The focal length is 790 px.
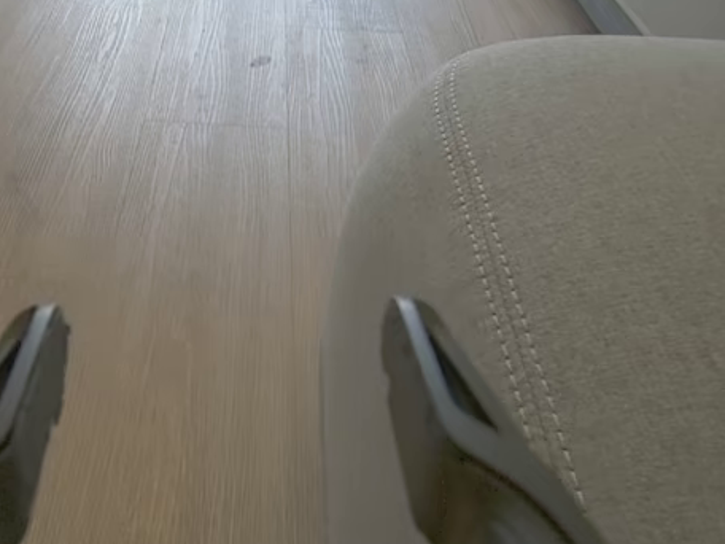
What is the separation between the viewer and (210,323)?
688 millimetres

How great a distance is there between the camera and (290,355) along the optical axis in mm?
680

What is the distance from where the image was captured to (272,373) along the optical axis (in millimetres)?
663

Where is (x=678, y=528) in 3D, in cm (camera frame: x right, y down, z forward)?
(8.1, 6.7, 23.1)

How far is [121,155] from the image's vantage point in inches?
32.87

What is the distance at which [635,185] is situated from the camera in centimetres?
32.5

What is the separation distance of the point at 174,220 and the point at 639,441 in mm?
593

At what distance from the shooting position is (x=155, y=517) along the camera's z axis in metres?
0.553

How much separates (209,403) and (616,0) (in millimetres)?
787

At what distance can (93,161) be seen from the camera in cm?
81.9

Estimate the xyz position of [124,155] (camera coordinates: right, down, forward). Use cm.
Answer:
(-26.1, -12.8, 83.6)

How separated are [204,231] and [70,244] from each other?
13.2cm

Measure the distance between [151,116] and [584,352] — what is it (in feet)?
2.380

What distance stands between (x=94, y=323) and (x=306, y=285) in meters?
0.198

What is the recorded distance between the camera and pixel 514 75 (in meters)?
0.381

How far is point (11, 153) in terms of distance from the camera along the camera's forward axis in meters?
0.809

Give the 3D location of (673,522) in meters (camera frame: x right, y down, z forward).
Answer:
(0.081, 0.066, 0.232)
